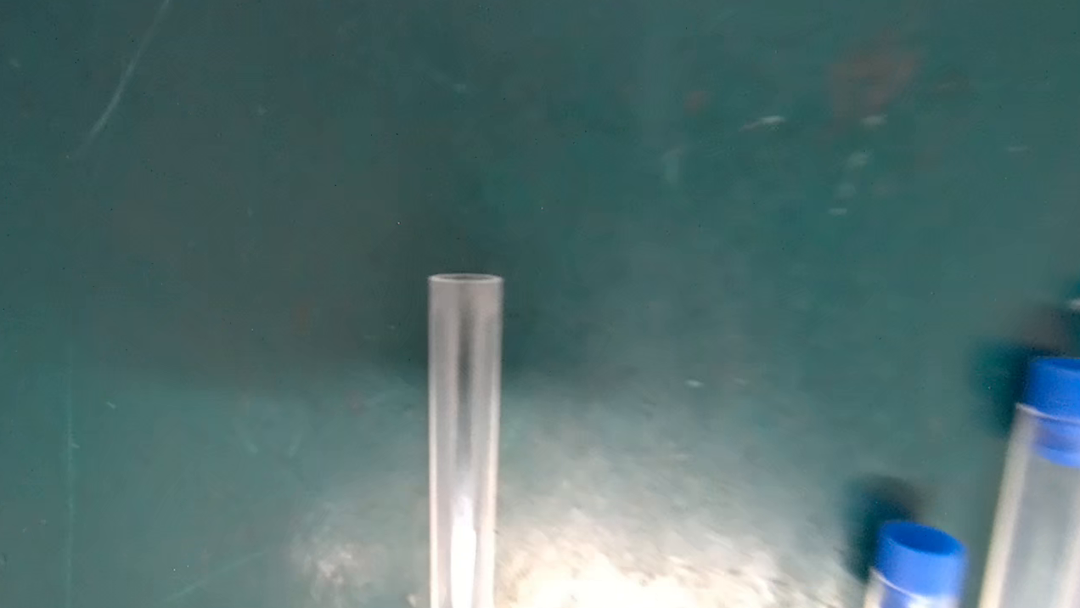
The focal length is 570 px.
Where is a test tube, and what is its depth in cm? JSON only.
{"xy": [465, 295], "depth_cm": 12.6}
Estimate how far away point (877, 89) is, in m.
0.115
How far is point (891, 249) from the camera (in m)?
0.122
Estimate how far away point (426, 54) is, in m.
0.116
